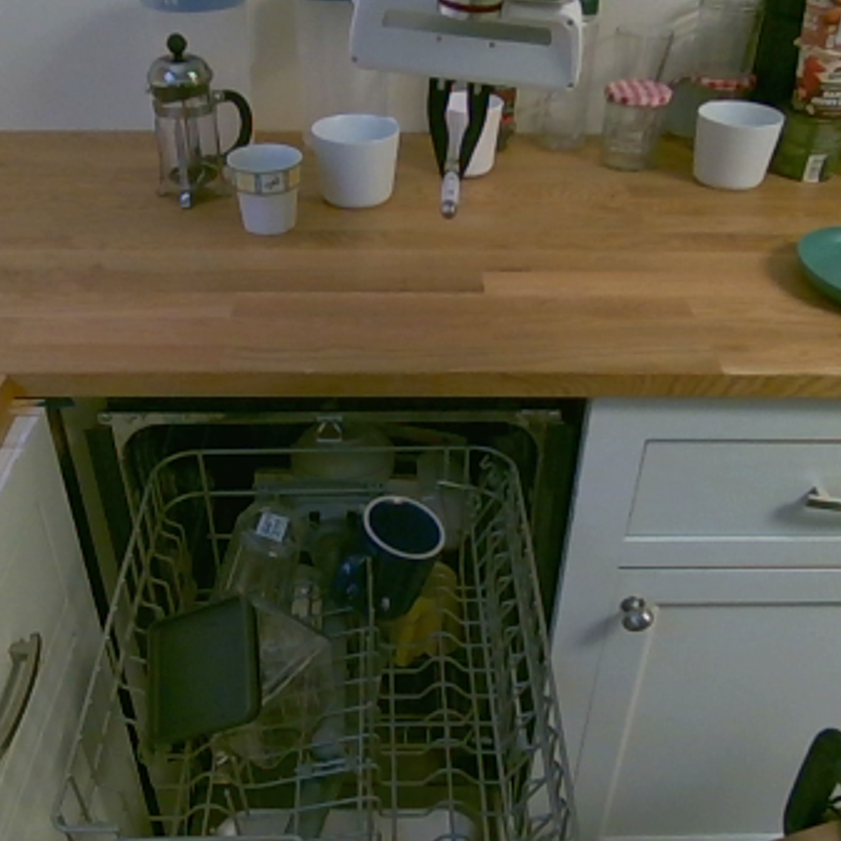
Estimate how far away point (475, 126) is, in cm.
89.0
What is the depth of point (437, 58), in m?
0.844
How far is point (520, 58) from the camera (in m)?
0.832
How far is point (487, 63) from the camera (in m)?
0.840
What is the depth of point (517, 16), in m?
0.804
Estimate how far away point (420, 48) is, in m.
0.841
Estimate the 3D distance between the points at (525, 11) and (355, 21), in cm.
14.3
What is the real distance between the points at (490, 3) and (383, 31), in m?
0.094
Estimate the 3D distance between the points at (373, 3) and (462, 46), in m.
0.082
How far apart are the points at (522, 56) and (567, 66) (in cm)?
3.8
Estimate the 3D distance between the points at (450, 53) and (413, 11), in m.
0.046
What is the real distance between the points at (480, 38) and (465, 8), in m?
0.035
